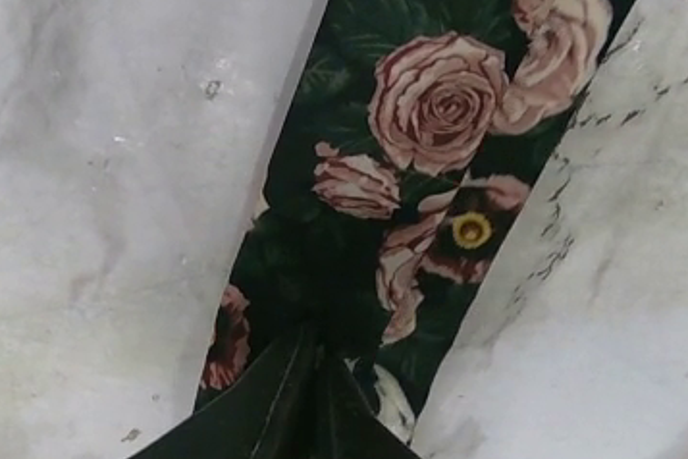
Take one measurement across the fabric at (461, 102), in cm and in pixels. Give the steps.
True span ≈ 4.4 cm
Endpoints: (321, 28), (552, 151)
Apparent span = √((552 − 321)² + (151 − 28)²) = 262 px
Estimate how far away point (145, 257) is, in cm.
15.2
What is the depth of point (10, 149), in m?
0.140
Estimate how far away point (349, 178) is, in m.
0.133
